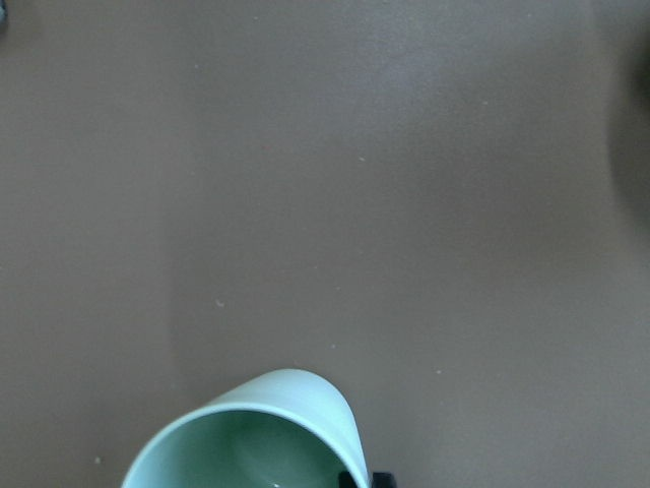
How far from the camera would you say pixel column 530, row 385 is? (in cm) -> Pixel column 530, row 385 appears at a camera distance of 20.3 centimeters.
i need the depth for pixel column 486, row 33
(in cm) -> Pixel column 486, row 33 lies at roughly 20.7 centimeters from the camera.
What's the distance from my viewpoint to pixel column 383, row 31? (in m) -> The estimated depth of pixel column 383, row 31 from the camera is 0.210 meters.
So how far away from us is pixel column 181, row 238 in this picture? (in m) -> From the lens, pixel column 181, row 238 is about 0.217 meters away.
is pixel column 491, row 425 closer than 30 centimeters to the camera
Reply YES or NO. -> YES
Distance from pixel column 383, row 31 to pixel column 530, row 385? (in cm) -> Pixel column 383, row 31 lies at a distance from pixel column 530, row 385 of about 16.9 centimeters.
